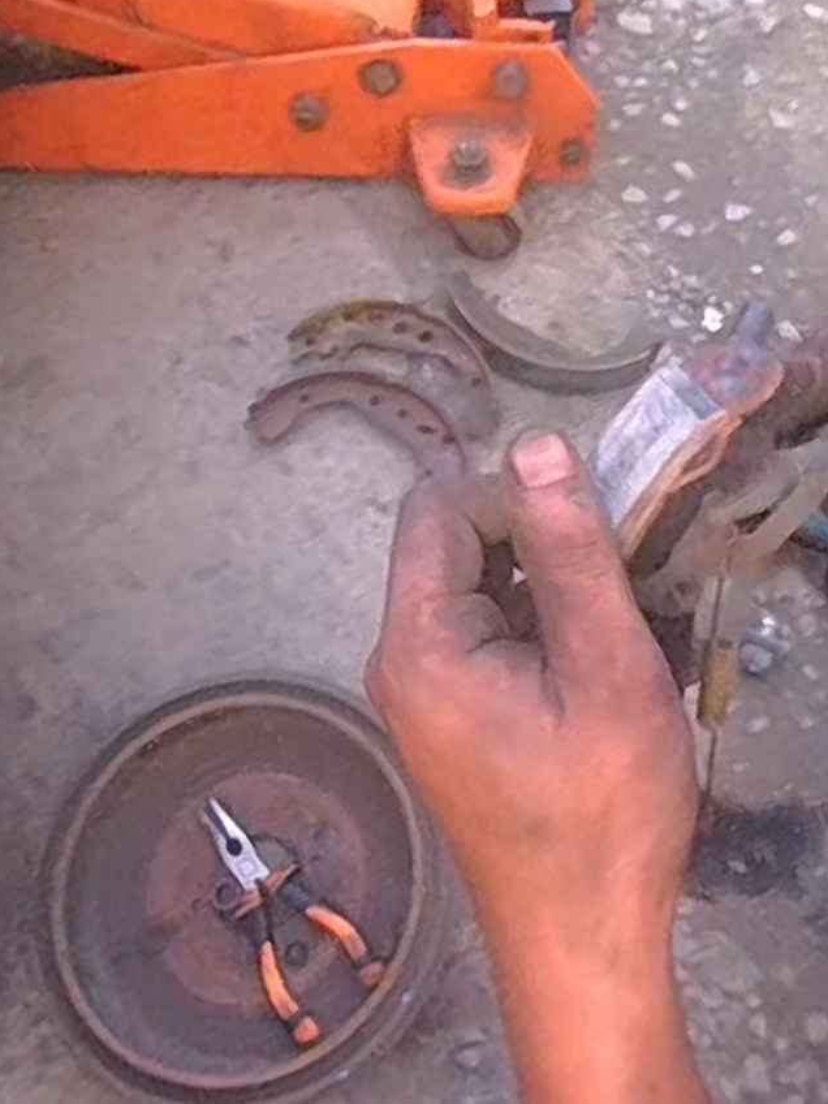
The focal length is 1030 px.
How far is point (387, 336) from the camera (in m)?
0.776
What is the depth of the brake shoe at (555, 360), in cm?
79.6
